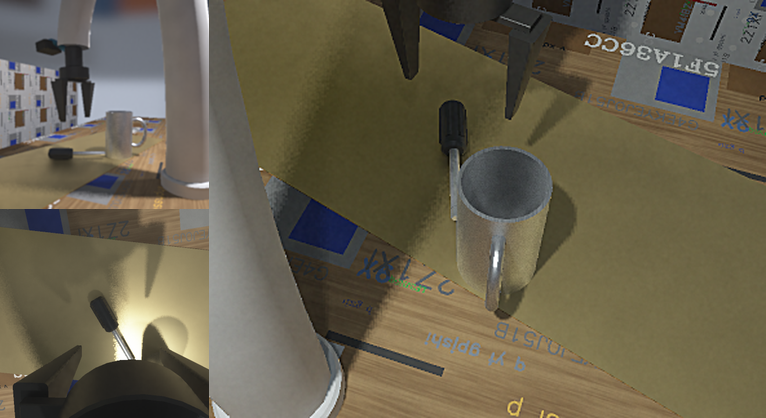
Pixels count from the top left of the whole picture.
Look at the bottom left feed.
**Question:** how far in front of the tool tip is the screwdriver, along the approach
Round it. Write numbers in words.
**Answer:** Three inches

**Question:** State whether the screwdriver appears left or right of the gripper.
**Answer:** Left

